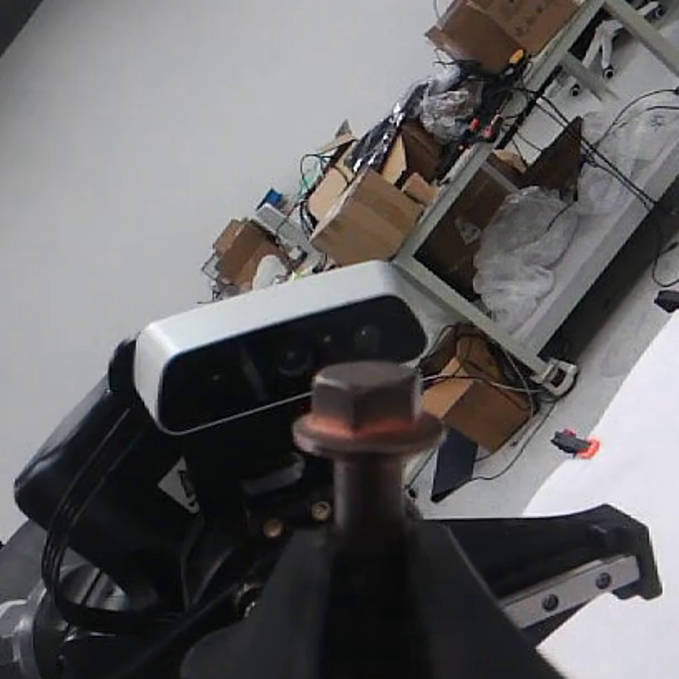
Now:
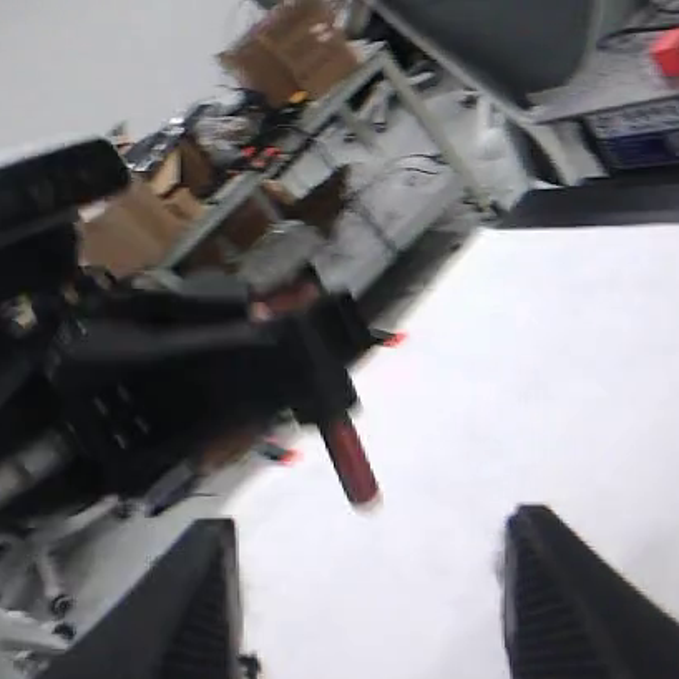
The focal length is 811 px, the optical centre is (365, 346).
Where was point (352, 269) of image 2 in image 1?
[605, 229]
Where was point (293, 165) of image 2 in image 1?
[520, 129]
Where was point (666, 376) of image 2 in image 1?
out of view
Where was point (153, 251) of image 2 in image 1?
[395, 240]
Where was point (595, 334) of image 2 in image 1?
out of view
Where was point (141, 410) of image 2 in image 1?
hidden
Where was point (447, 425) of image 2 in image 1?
out of view
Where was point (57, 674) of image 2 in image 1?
on the gripper
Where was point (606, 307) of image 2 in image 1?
out of view
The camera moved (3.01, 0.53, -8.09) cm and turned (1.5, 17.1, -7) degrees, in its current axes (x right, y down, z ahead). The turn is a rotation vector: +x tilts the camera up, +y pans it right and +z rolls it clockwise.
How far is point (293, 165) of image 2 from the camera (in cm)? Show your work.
In image 1: (520, 129)
Lens distortion: small
Corrected for the turn = (520, 129) rotated by (-1.5, -17.1, 7) degrees = (300, 160)
Shift in x = 300 - 293 = 7 px, too small to triangulate
Depth by eye ≈ 261.0 cm
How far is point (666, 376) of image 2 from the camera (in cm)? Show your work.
In image 1: out of view, so can't triangulate
Depth by eye ≈ 58.4 cm
